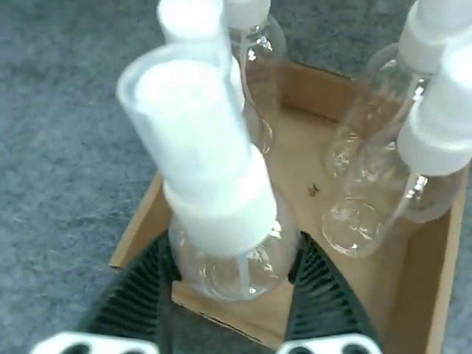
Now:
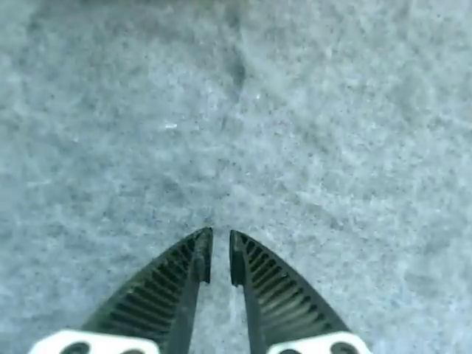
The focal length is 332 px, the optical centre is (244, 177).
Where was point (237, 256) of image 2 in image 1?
on the gripper
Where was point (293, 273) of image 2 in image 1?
on the gripper
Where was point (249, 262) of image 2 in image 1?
on the gripper
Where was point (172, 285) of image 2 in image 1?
on the gripper
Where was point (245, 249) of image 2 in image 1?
on the gripper
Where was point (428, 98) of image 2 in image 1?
out of view
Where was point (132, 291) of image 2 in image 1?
on the gripper
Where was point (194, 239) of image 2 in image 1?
on the gripper
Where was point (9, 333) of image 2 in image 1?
out of view
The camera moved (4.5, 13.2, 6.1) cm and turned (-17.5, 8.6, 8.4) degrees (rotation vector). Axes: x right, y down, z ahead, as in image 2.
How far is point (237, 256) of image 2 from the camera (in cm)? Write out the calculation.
Same point in image 1: it moves with the camera, so can't triangulate
Depth by eye ≈ 11.1 cm
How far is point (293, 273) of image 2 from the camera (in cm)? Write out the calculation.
Same point in image 1: it moves with the camera, so can't triangulate
Depth by eye ≈ 10.1 cm
